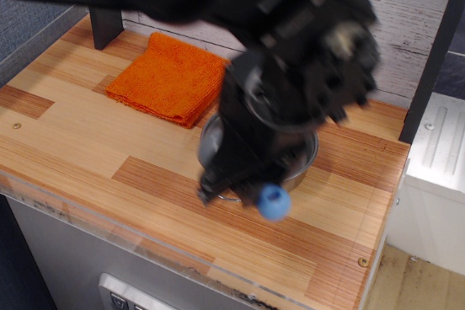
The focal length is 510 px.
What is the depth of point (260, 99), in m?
0.260
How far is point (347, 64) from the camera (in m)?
0.208
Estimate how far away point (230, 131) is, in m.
0.302
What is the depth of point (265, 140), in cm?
27.9
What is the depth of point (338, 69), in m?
0.209
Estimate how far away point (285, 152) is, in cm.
29.7
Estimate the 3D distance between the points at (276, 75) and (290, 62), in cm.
1.2
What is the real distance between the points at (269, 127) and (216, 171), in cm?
4.8
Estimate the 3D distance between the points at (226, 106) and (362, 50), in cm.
10.8
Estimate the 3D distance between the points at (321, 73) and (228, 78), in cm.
7.6
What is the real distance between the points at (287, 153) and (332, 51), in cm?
11.3
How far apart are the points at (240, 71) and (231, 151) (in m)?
0.050
